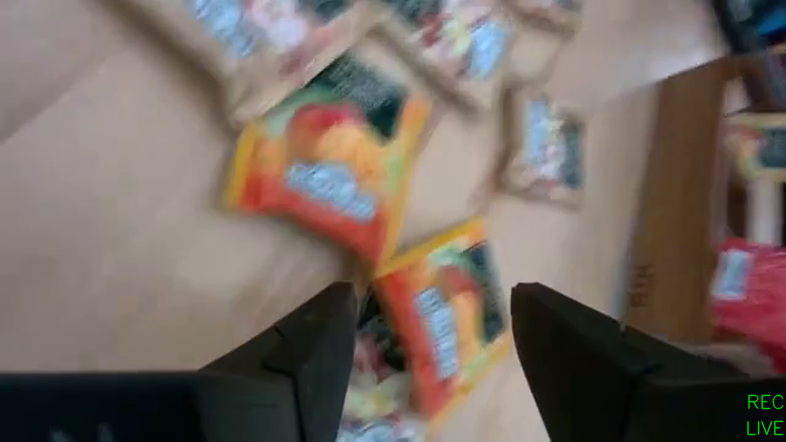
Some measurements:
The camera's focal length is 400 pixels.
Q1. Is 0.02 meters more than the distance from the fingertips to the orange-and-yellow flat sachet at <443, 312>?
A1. No.

